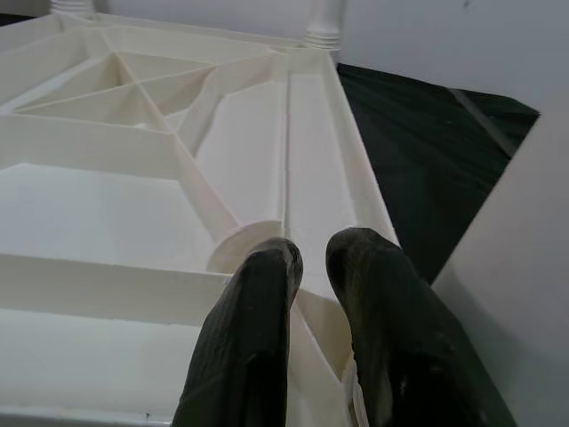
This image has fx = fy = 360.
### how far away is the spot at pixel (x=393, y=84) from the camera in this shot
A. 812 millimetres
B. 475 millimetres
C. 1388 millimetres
B. 475 millimetres

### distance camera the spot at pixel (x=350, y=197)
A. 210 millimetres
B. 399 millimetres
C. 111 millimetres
A. 210 millimetres

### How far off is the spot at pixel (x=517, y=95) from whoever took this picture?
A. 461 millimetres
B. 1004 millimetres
A. 461 millimetres

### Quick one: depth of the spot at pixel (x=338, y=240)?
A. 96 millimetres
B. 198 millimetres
A. 96 millimetres

